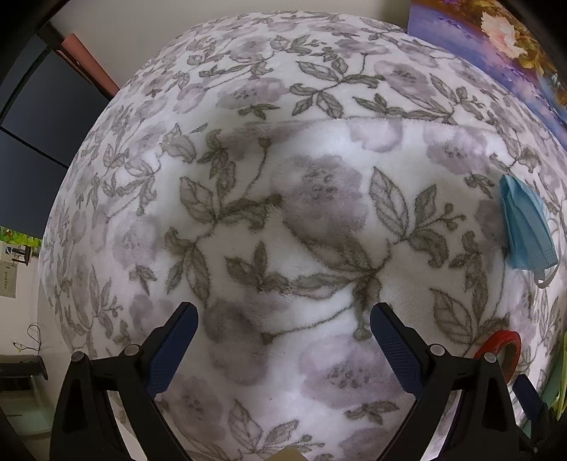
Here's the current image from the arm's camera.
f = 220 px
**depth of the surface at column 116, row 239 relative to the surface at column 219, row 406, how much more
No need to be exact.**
Approx. 50 millimetres

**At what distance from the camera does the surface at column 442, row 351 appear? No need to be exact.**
Approx. 61 millimetres

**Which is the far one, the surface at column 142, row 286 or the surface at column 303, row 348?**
The surface at column 142, row 286

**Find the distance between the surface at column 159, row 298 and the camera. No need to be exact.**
Approx. 153 millimetres

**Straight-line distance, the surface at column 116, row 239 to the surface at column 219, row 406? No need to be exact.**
Approx. 185 millimetres

